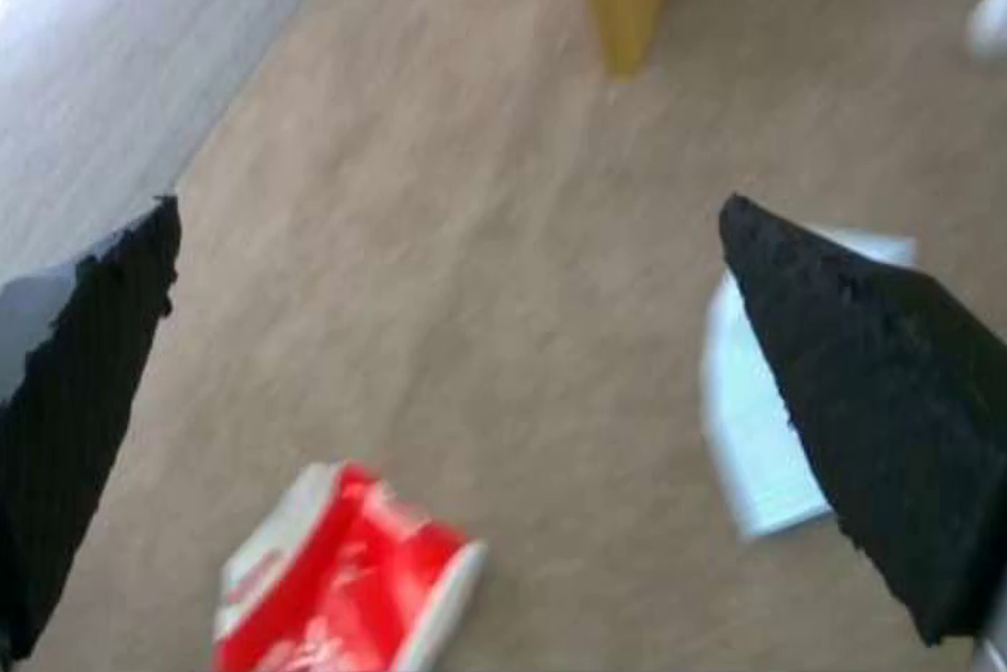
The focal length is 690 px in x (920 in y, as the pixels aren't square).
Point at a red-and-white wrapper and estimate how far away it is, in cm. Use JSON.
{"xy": [353, 585], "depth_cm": 35.9}
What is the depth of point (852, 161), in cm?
40.8
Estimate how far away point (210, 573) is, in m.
0.466
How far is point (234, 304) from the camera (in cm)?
64.8
